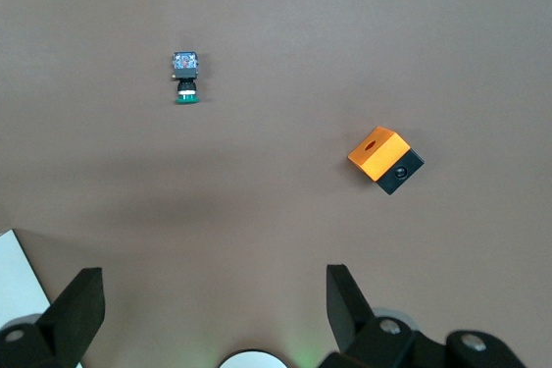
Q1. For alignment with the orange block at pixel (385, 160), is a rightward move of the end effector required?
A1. yes

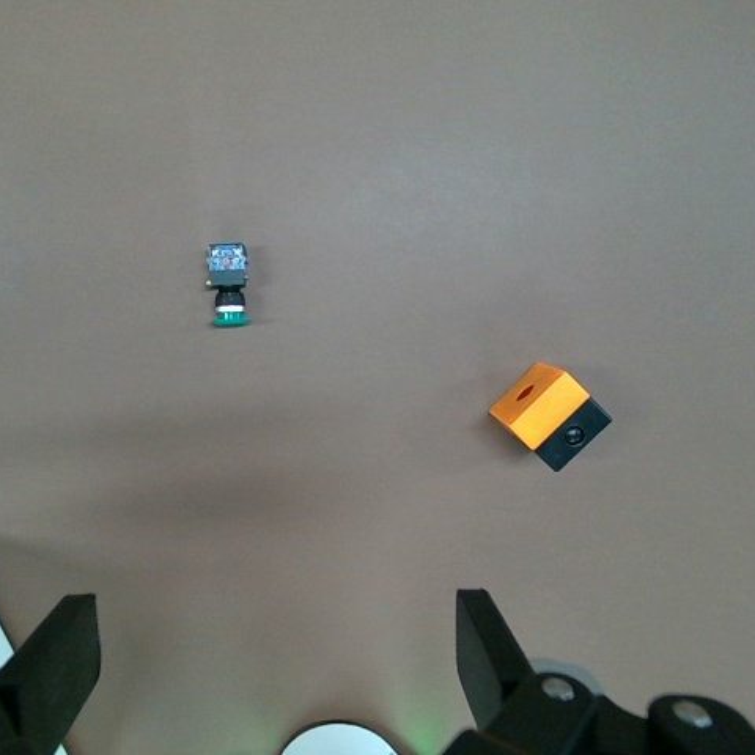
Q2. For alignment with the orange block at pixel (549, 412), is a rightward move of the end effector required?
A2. yes

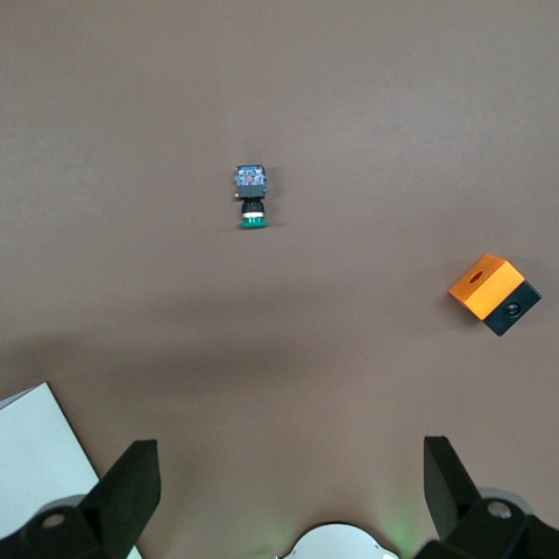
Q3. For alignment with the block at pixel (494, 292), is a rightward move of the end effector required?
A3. yes

